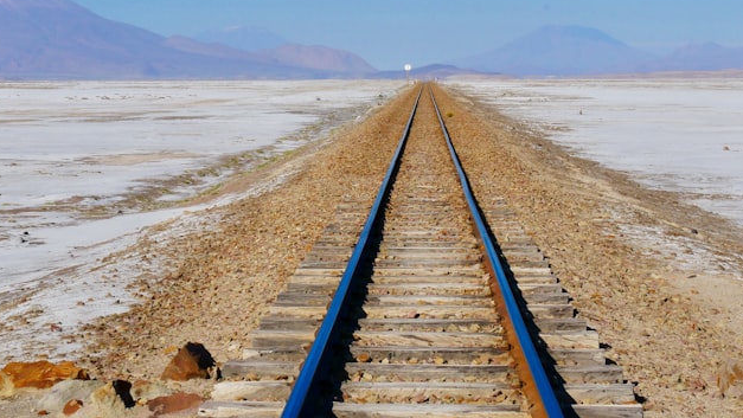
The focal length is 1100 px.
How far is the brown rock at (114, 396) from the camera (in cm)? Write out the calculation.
Opposite edges: (89, 400), (134, 400)
Physical span ~ 27.3 cm
Span in pixels = 134 - 89 = 45 px
Depth = focal length * physical span / span in pixels = 1100 * 27.3 / 45 = 667.3 cm
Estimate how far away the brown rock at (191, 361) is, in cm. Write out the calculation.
Opposite edges: (165, 366), (216, 366)
Physical span ~ 33.6 cm
Span in pixels = 216 - 165 = 51 px
Depth = focal length * physical span / span in pixels = 1100 * 33.6 / 51 = 724.7 cm
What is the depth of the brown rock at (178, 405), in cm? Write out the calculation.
Opposite edges: (147, 408), (202, 397)
Physical span ~ 34.2 cm
Span in pixels = sqrt((202 - 147)**2 + (408 - 397)**2) = 56 px
Depth = focal length * physical span / span in pixels = 1100 * 34.2 / 56 = 671.8 cm
